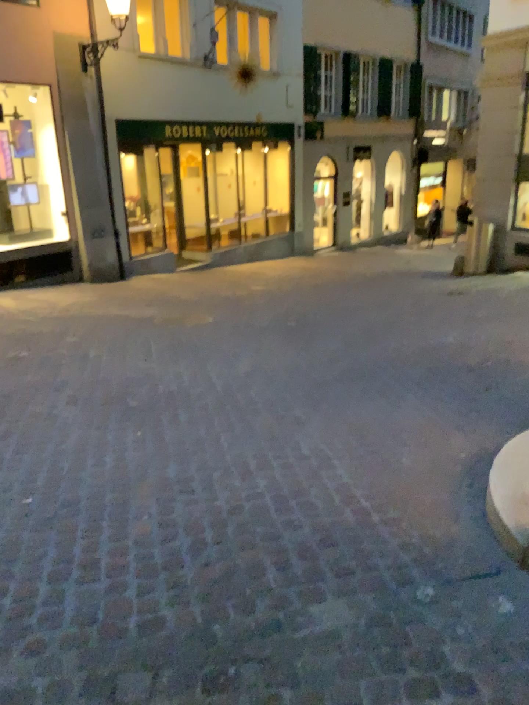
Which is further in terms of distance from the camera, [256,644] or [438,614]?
[438,614]

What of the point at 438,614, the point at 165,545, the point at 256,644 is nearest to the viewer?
the point at 256,644

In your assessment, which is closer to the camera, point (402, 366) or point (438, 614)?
point (438, 614)

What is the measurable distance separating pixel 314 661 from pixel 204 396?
242 cm

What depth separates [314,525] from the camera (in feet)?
8.25

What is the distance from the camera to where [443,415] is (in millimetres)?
3738

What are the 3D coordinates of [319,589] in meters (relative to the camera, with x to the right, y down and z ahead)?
(0.20, 0.87, 2.11)

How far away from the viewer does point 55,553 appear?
7.62ft

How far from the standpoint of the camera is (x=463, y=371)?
454 cm

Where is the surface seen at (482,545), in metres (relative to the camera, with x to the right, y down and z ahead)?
(0.90, 0.82, 2.42)

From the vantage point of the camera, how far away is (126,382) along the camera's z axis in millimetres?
4312

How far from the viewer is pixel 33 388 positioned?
4.19 meters

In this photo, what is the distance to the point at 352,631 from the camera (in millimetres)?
1895

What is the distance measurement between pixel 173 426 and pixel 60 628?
167 cm

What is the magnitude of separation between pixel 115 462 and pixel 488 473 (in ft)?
6.02

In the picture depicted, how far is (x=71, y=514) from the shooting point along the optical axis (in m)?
2.59

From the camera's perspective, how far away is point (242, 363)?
15.7 feet

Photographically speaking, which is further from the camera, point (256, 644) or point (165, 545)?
point (165, 545)

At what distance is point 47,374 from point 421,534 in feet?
10.2

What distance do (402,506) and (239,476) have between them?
79 centimetres

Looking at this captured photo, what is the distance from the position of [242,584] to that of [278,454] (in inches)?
43.4

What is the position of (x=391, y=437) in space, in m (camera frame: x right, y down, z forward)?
(0.74, 0.54, 3.42)

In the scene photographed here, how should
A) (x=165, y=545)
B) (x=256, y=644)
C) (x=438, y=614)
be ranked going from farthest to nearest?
(x=165, y=545) > (x=438, y=614) > (x=256, y=644)
